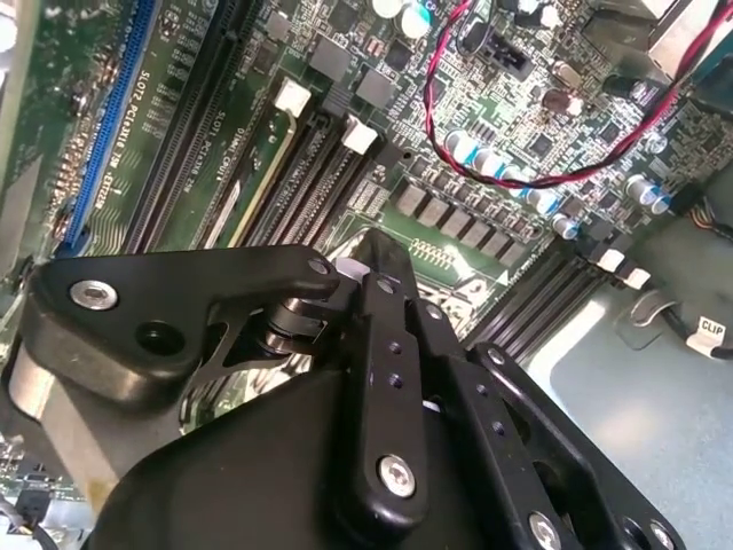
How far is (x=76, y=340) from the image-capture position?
0.062m

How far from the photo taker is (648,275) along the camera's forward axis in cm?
18.2

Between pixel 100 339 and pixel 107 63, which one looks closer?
pixel 100 339

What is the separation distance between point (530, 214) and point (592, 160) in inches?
1.12

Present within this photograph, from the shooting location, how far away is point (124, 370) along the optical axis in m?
0.062

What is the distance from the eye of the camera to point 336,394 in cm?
8.1

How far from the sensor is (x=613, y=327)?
20.6 centimetres

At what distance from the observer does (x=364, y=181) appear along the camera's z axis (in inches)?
5.92

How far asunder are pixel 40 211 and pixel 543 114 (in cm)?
14.3

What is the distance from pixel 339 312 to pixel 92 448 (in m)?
0.058

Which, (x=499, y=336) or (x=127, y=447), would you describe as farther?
(x=499, y=336)

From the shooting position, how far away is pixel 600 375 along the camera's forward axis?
0.204m

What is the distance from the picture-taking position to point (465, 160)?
14.6 centimetres

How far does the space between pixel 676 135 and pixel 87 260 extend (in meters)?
0.192

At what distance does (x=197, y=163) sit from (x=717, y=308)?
0.193 m

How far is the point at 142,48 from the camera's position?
113mm

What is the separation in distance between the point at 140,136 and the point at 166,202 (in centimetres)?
2.0

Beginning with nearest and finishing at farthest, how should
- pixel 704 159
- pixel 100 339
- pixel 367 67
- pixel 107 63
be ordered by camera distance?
pixel 100 339 < pixel 107 63 < pixel 367 67 < pixel 704 159

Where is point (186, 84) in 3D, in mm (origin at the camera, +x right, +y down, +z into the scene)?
(-48, -51, 121)

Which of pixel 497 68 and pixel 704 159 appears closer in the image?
pixel 497 68

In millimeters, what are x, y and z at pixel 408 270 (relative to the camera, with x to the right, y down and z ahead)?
(13, -1, 139)

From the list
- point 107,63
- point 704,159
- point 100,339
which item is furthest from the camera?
point 704,159

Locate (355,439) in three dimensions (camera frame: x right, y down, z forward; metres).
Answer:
(-0.001, 0.024, 0.066)
